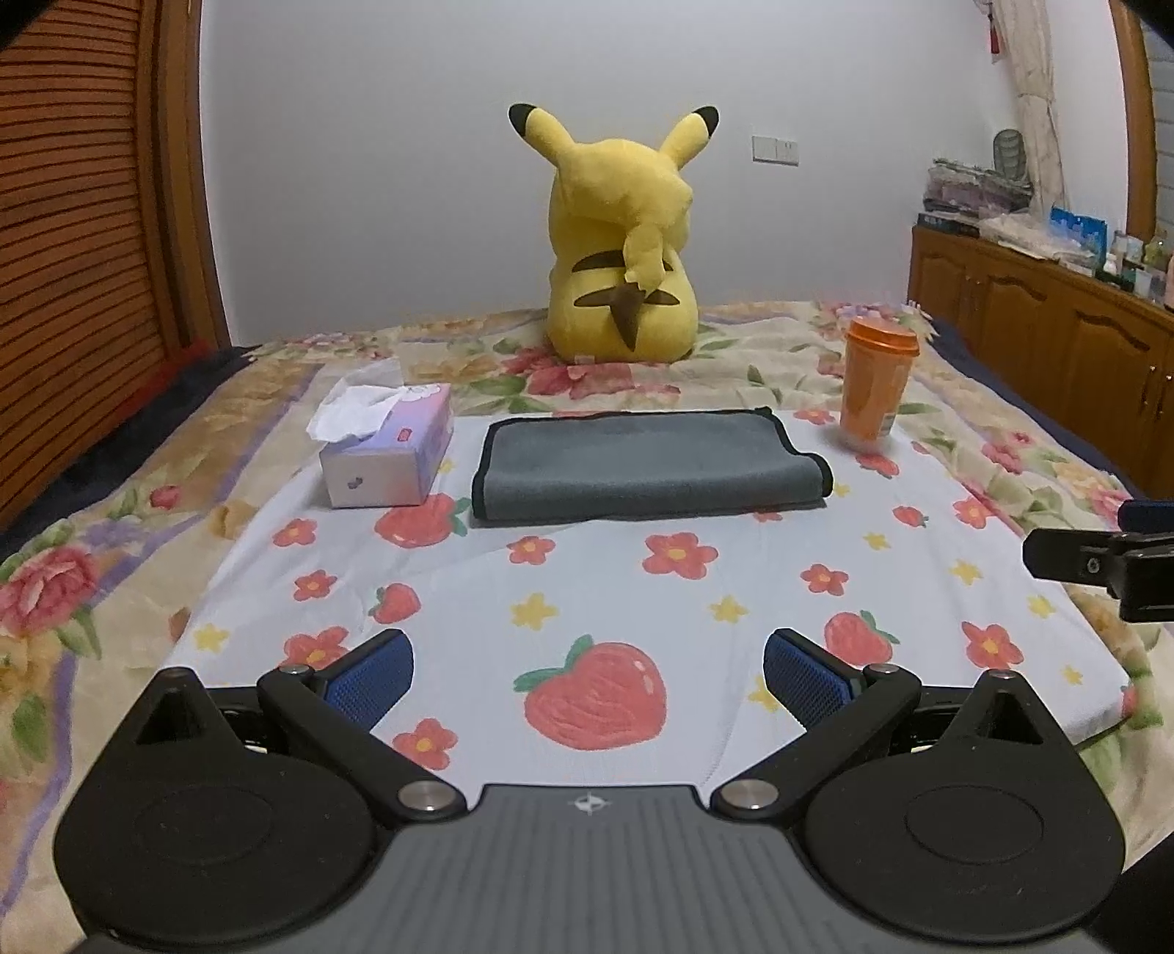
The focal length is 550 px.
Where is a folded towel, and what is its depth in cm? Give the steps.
Pixel: (649, 461)
Opposite edges: (475, 473), (822, 456)
Size in the image = sqrt((822 - 475)^2 + (473 - 456)^2) = 347 px
Physical size: about 30.0 cm
Depth = focal length * physical size / size in the image = 550 * 30.0 / 347 = 47.6 cm
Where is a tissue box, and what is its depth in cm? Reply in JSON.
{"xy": [388, 457], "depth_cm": 42.6}
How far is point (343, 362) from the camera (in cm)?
83.5
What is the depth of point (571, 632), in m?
0.329
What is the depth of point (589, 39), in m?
1.234
